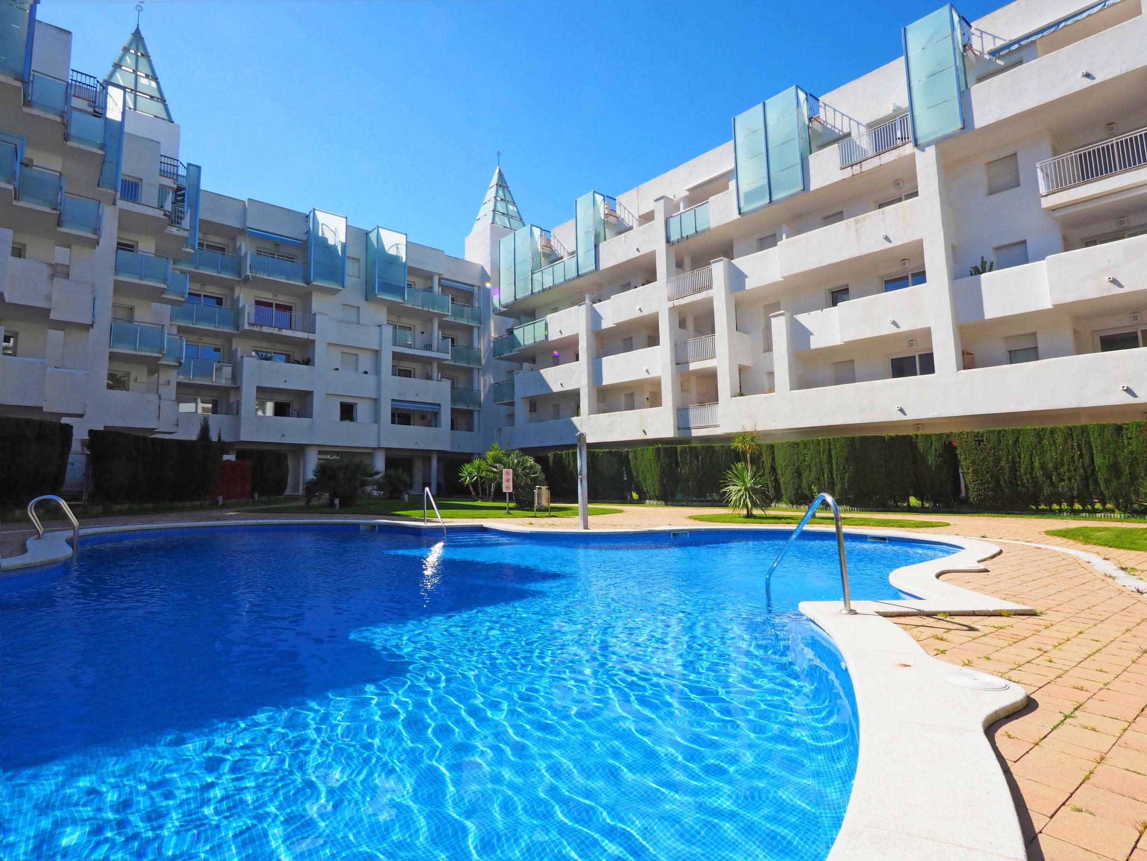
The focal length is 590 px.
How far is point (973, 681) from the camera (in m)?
3.414
